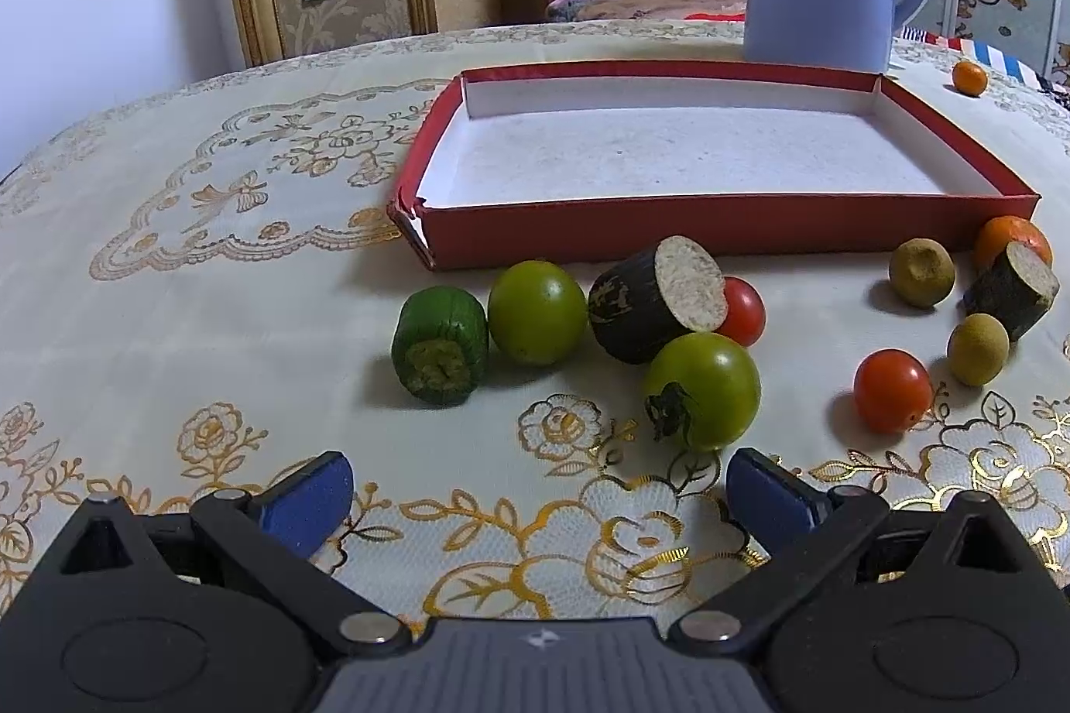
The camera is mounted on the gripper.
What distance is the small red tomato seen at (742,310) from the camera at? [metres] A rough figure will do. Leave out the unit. 0.19
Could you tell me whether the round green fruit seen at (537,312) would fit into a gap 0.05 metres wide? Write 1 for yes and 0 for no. 1
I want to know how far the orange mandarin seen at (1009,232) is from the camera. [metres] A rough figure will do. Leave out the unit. 0.20
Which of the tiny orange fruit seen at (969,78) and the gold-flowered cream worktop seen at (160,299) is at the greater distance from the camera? tiny orange fruit
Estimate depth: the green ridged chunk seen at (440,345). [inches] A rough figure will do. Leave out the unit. 7
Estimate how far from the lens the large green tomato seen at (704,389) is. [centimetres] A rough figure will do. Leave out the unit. 15
